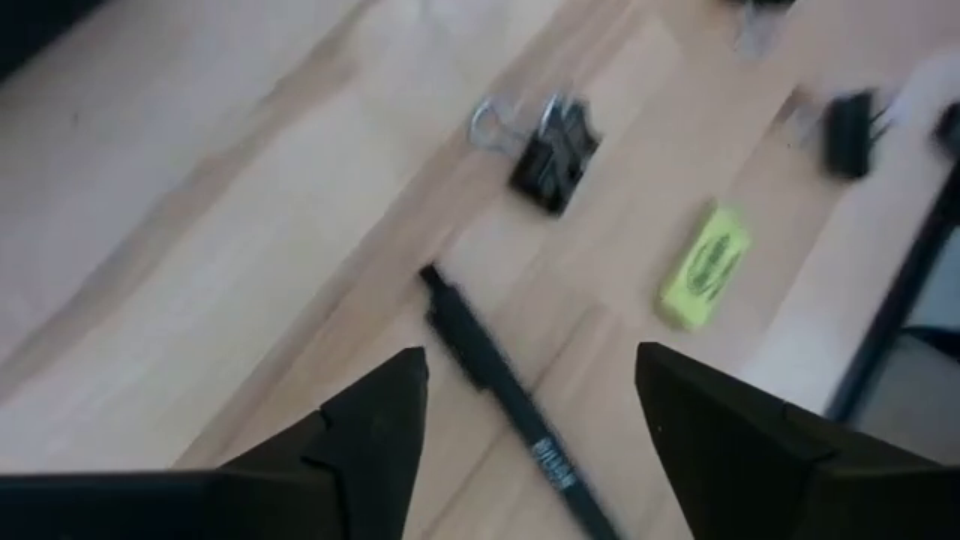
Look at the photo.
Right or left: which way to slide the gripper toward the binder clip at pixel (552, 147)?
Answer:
right
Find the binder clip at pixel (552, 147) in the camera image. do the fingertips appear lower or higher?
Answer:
lower
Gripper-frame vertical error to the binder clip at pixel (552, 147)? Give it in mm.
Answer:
39mm up
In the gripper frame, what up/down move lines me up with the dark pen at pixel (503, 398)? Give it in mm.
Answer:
36mm down
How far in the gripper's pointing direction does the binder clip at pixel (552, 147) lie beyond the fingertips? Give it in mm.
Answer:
78mm
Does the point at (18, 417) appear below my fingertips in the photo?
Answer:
yes
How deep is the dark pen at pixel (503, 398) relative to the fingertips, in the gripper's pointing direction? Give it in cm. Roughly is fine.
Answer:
4cm
